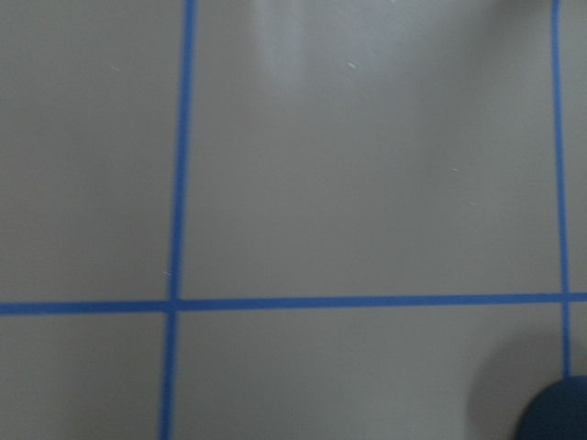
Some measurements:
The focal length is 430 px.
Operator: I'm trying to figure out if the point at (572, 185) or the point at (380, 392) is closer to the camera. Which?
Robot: The point at (380, 392) is closer to the camera.
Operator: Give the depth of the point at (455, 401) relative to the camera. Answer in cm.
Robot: 41.5 cm, roughly.
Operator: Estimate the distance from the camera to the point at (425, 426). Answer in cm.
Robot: About 40.6 cm from the camera.
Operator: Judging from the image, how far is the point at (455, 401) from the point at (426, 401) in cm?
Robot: Estimated: 3.2 cm.
